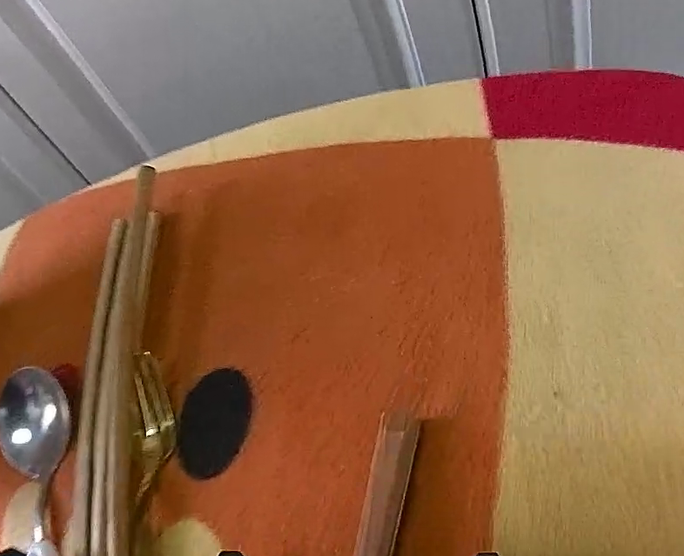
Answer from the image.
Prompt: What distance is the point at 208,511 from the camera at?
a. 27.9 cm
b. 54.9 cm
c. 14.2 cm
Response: c

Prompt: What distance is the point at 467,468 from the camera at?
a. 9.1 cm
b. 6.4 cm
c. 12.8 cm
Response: c

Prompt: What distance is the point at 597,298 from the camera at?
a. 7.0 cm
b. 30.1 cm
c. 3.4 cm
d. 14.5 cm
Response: d

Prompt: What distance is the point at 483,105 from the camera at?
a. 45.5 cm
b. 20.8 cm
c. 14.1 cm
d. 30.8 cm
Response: b

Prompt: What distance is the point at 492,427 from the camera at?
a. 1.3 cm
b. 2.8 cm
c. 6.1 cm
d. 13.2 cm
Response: d

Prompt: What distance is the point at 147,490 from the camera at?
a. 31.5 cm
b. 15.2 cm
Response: b

